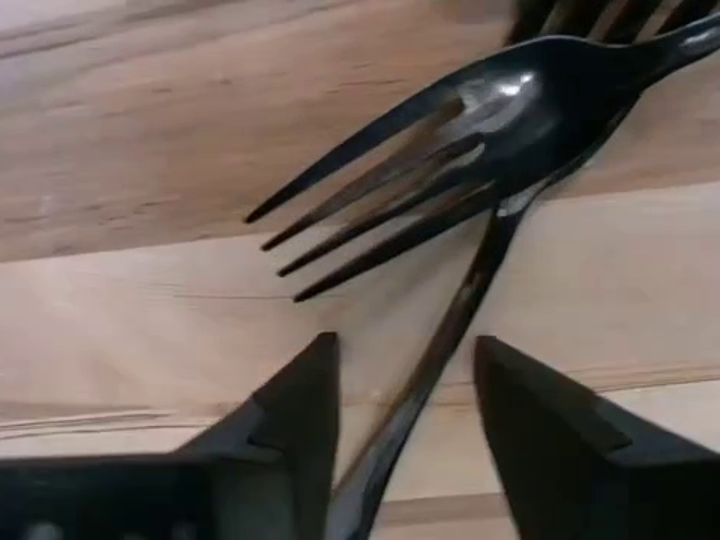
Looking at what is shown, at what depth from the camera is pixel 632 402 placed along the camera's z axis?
10.6 cm

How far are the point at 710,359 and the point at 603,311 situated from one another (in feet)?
0.097

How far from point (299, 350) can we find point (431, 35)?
6.2 cm

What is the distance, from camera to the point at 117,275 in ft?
0.297

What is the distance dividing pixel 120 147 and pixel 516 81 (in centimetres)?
6.3

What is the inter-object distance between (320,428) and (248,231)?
3.5 cm

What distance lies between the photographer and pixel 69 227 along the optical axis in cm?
8.8

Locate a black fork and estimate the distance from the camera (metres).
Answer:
(440, 143), 0.077 metres

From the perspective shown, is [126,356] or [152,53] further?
[126,356]

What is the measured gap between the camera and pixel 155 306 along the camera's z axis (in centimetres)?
9.2

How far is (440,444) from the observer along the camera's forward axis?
11.2 cm

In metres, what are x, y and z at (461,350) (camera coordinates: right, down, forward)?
(0.021, 0.016, 0.098)

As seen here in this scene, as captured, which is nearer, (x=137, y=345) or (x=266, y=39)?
(x=266, y=39)

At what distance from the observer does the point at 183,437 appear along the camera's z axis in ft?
0.361

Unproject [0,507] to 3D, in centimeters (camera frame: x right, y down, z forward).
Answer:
(-2.6, 1.7, 3.5)

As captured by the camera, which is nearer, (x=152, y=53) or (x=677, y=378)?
(x=152, y=53)

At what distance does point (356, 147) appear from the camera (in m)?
0.076

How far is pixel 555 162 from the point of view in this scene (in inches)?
3.03
